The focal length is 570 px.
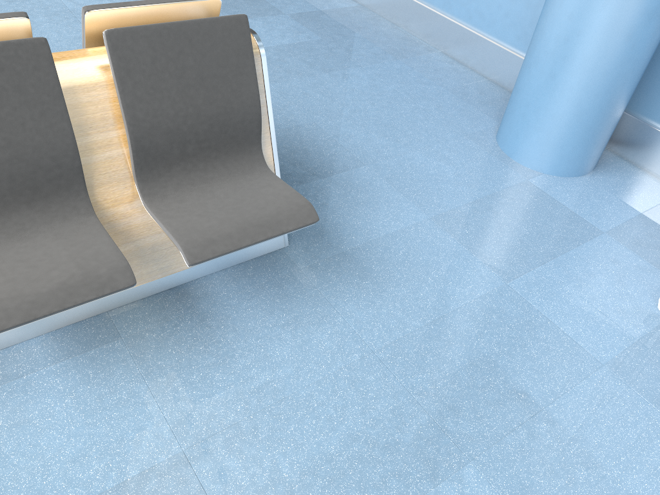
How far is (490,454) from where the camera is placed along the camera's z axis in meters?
1.82

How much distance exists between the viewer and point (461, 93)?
3800 mm

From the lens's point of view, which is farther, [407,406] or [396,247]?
[396,247]

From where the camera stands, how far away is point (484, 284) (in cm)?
242

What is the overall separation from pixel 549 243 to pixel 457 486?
1.38 metres

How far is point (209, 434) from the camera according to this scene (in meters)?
1.75

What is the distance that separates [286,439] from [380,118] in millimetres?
2164

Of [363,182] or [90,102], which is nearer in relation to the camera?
[90,102]

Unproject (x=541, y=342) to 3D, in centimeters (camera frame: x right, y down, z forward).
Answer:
(82, 37, 221)

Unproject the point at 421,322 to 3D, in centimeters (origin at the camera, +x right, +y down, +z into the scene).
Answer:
(36, 29, 221)

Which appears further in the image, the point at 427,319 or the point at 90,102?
the point at 427,319

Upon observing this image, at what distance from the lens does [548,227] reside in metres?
2.79

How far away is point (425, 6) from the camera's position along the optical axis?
4302 mm

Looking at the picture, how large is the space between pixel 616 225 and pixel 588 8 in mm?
1051

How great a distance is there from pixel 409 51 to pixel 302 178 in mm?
1933

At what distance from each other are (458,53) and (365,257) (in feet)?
7.86

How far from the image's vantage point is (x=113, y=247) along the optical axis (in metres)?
1.73

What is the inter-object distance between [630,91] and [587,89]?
0.85 feet

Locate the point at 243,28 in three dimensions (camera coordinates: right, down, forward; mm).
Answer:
(-297, -754, 1971)

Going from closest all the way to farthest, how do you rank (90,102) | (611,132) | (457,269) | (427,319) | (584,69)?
(90,102) → (427,319) → (457,269) → (584,69) → (611,132)

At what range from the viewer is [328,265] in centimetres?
239

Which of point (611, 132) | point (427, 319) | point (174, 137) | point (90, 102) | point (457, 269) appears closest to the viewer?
point (90, 102)

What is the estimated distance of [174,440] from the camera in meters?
1.72
